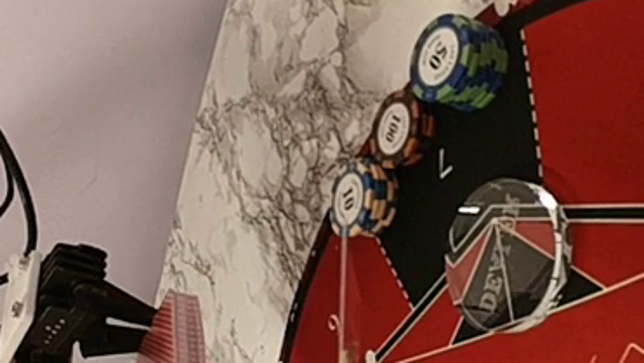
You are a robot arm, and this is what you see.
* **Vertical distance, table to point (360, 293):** 0.0cm
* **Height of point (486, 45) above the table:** 1.6cm
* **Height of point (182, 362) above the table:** 9.3cm
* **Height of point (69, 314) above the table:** 15.3cm
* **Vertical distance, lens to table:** 18.0cm
